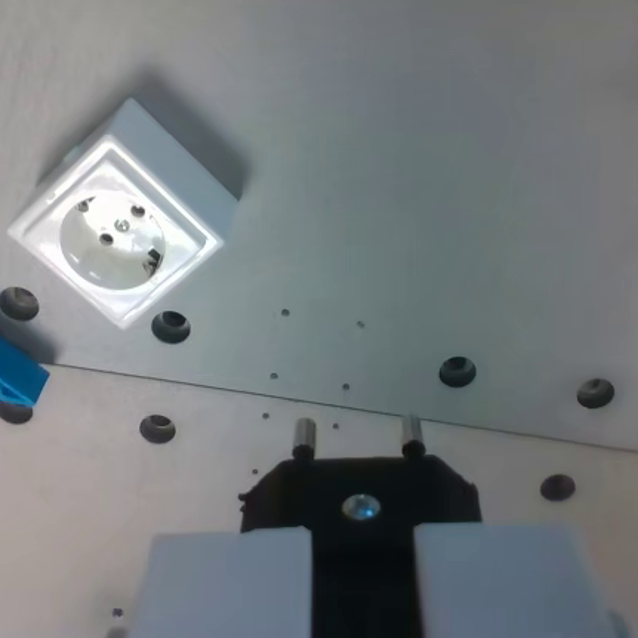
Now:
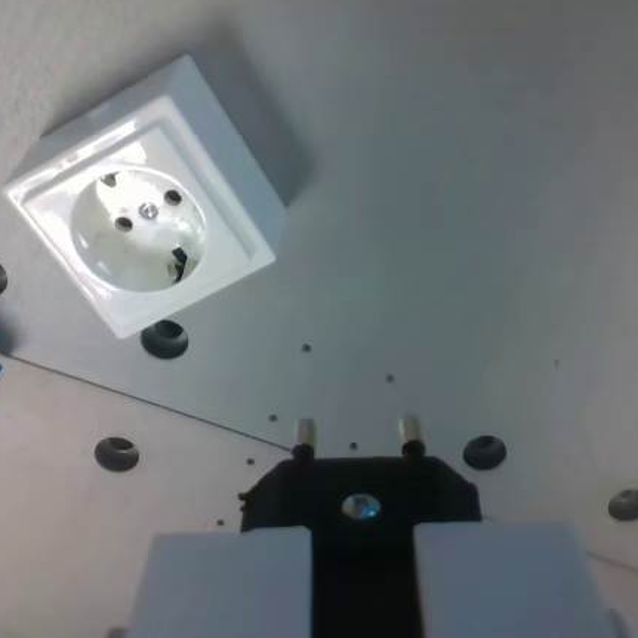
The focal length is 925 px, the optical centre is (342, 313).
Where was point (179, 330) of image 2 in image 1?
[182, 318]
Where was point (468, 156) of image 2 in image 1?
[373, 127]
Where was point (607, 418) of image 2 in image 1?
[553, 322]
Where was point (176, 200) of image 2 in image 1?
[141, 212]
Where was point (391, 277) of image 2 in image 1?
[338, 240]
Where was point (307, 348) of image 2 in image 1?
[285, 312]
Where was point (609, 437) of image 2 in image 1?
[559, 338]
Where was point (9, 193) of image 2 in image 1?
[11, 232]
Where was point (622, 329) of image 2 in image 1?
[543, 244]
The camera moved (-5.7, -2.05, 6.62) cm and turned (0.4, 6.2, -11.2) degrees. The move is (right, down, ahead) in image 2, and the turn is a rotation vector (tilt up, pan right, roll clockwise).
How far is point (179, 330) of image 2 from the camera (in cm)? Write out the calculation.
Same point in image 1: (182, 318)
Lens distortion: small
Without the rotation = (182, 318) rotated by (-0.4, -6.2, 11.2) degrees = (79, 283)
Parallax in x = 79 - 179 = -100 px
Pixels from centre = 79 - 342 = -263 px
Depth = (focal length * move right - pixels from centre * move ahead) / parallax = (925 * (-5.7) - (-263) * 6.62) / (-100) = (-5272.5 - (-1741.06)) / (-100) = -3531.44 / (-100) = 35.3 cm
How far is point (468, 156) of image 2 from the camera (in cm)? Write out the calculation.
Same point in image 1: (373, 127)
Lens distortion: small
Without the rotation = (373, 127) rotated by (-0.4, -6.2, 11.2) degrees = (308, 133)
Parallax in x = 308 - 468 = -160 px
Pixels from centre = 308 - 342 = -34 px
Depth = (focal length * move right - pixels from centre * move ahead) / parallax = (925 * (-5.7) - (-34) * 6.62) / (-160) = (-5272.5 - (-225.08)) / (-160) = -5047.42 / (-160) = 31.5 cm
